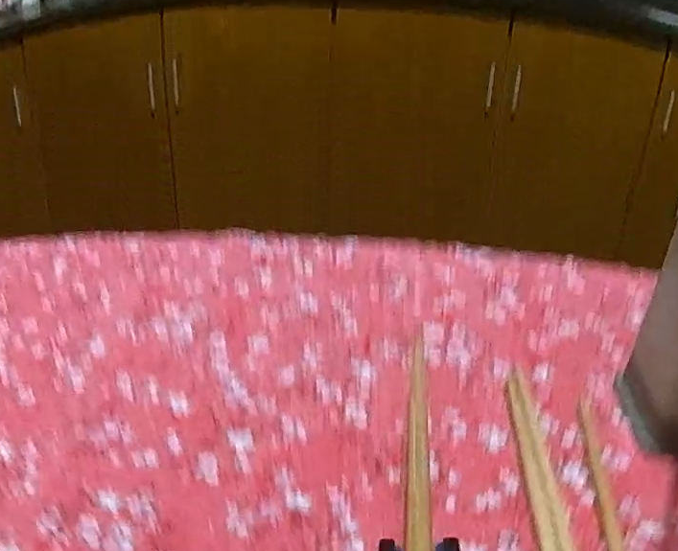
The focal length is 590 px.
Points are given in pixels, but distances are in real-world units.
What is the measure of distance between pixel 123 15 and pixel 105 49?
91 millimetres

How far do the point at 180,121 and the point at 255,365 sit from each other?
1204 mm

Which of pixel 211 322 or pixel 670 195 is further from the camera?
pixel 670 195

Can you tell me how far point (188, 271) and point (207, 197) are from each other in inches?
44.93

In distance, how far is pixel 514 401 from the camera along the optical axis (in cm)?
26.8

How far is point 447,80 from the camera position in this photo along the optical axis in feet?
4.22

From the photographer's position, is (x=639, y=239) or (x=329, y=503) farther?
(x=639, y=239)

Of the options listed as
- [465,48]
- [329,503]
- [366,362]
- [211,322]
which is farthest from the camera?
[465,48]

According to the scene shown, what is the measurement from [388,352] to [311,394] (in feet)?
0.16

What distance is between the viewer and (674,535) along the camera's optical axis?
198 millimetres

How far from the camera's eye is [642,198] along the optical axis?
1.39 m

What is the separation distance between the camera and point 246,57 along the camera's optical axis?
128.2cm

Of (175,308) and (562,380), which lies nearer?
(562,380)

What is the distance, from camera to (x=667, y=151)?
131.3cm

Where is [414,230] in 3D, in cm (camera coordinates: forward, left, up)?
(149.4, -18.9, 11.7)

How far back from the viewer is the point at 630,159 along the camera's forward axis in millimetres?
1335

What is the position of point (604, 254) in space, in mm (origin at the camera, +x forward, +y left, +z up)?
(1486, -708, 81)

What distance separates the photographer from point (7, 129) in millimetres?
1362

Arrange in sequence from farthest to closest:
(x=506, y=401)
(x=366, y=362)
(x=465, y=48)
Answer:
(x=465, y=48) > (x=366, y=362) > (x=506, y=401)

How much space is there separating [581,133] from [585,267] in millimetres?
1079

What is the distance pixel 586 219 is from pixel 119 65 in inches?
47.96

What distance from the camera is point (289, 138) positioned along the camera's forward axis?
1380 mm

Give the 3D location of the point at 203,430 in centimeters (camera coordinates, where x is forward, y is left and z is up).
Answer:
(25.3, 6.2, -6.7)
